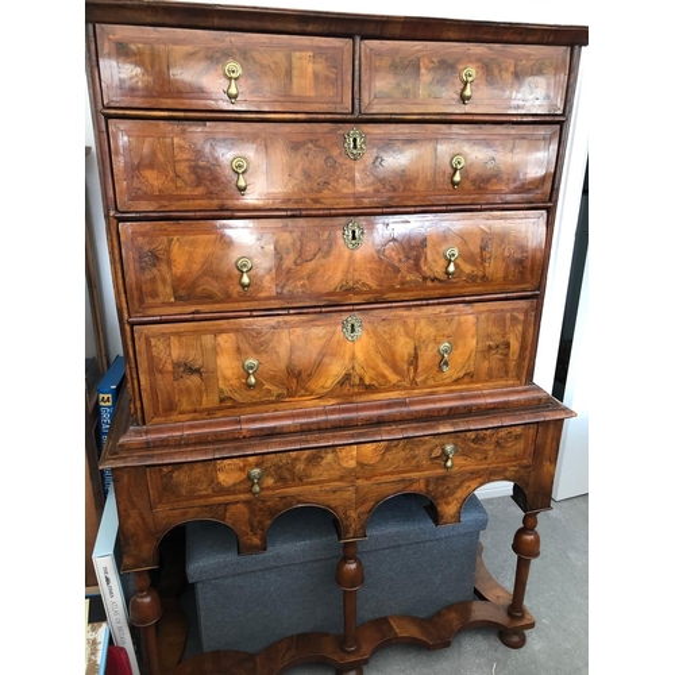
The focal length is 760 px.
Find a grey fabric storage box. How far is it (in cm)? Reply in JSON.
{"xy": [311, 570], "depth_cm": 185.8}
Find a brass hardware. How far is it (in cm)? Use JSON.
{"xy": [232, 77], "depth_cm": 142.1}
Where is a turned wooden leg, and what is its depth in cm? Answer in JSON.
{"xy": [521, 575], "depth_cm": 189.6}
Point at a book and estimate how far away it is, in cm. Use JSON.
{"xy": [108, 409], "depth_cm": 187.5}
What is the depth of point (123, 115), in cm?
141.2
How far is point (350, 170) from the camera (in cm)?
152.4
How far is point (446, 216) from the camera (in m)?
1.590
